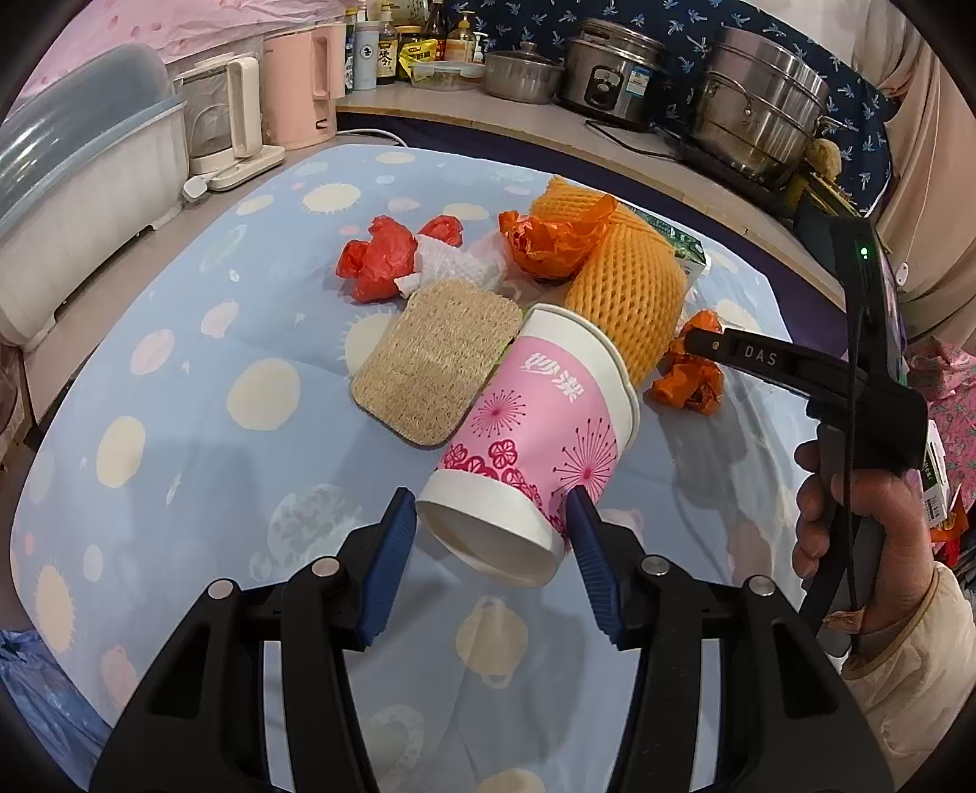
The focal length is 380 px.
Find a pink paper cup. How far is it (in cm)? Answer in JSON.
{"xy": [550, 425], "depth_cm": 11.7}
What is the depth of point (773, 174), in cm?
51.1
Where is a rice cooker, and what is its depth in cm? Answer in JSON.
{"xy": [608, 86], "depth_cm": 57.2}
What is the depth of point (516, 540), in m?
0.10
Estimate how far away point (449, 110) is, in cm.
53.3
